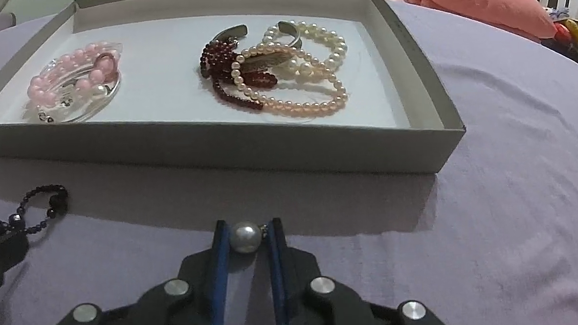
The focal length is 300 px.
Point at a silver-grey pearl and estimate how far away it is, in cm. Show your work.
Position in the image: (246, 237)
Edge pixels: (246, 222), (246, 254)
Apparent span = 254 - 222 = 32 px
True span ≈ 1.3 cm
Depth = focal length · true span / apparent span = 300 · 1.3 / 32 = 12.2 cm
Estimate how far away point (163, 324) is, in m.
0.060
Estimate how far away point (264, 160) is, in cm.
14.0
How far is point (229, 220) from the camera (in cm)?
13.4
